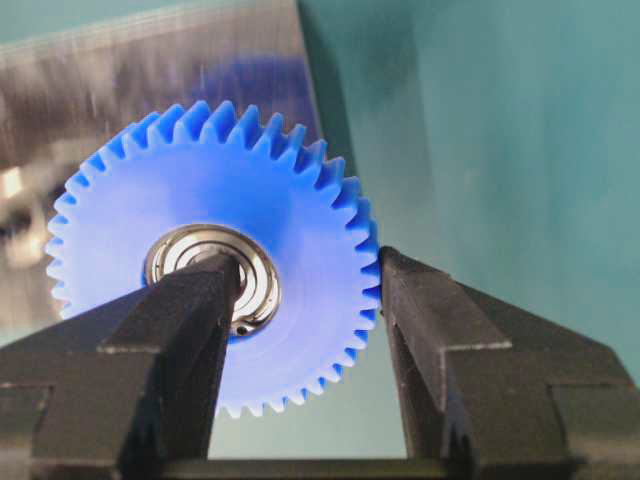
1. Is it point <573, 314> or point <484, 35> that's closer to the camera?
Closer: point <484, 35>
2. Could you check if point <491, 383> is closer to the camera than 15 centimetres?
yes
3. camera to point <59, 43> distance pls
About 22.6 centimetres.
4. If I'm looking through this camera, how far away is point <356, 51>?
It's about 24.0 centimetres away.
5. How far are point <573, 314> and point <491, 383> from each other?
It's about 20.9 centimetres.
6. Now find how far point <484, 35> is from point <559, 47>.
Close to 2.8 centimetres.
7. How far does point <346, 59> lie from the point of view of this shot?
The camera is 24.1 centimetres from point <346, 59>.
